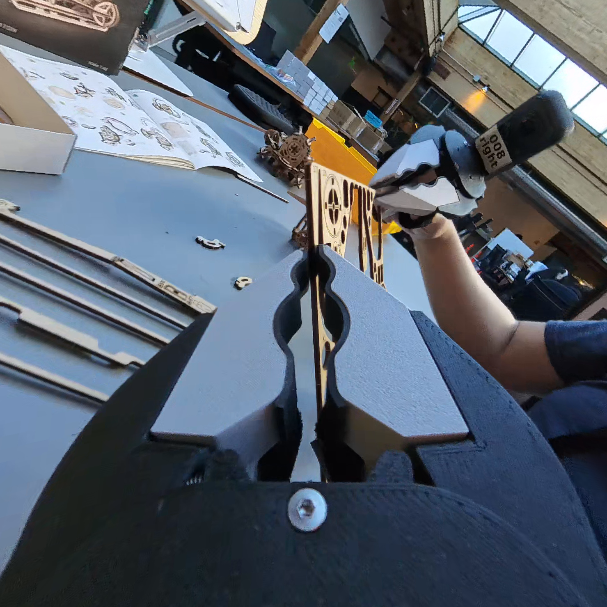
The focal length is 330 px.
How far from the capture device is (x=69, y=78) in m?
0.320

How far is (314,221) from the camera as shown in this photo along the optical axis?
13.8 cm

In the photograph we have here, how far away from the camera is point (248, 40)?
1.808 ft

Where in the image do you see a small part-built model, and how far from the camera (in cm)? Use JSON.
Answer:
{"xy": [287, 154], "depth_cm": 55.9}

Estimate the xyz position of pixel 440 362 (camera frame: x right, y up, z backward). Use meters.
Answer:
(0.034, -0.013, -0.079)

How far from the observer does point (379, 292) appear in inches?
4.03

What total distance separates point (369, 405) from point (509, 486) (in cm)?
2.7

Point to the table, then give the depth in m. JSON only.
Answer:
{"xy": [161, 210], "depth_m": 0.279}

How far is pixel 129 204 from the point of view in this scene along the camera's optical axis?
0.257 m

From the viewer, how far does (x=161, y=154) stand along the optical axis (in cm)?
32.8

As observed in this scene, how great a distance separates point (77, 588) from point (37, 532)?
0.015 metres

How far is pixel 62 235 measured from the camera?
0.190m

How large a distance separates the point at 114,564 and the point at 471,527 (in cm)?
5.0

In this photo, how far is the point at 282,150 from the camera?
0.555 m

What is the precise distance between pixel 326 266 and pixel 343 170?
65.3cm

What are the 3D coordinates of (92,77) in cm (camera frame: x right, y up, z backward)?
(-22.1, 24.2, -34.2)
